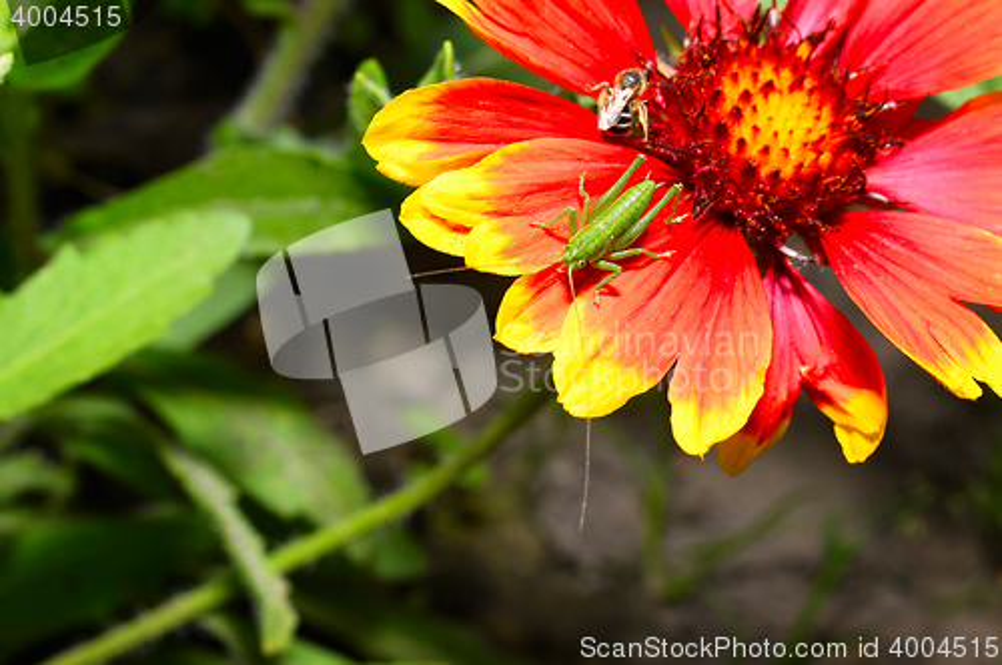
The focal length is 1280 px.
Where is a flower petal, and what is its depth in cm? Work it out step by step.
Location: (528, 199)
Edges: (453, 223), (652, 159)
Size in pixels = √((652 − 453)² + (223 − 159)²) = 209 px
True size ≈ 1.7 cm
Depth = focal length × true size / size in pixels = 1280 × 1.7 / 209 = 10.4 cm
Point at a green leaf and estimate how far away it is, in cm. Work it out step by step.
Location: (249, 191)
Edges: (53, 239), (385, 191)
Size in pixels = √((385 − 53)² + (239 − 191)²) = 335 px
True size ≈ 3.6 cm
Depth = focal length × true size / size in pixels = 1280 × 3.6 / 335 = 13.8 cm
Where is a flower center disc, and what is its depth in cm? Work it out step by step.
Location: (764, 133)
Edges: (660, 81), (864, 183)
Size in pixels = √((864 − 660)² + (183 − 81)²) = 228 px
True size ≈ 2.1 cm
Depth = focal length × true size / size in pixels = 1280 × 2.1 / 228 = 11.8 cm
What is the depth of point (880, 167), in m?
0.12
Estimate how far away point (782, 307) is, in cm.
11.5
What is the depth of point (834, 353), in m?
0.11
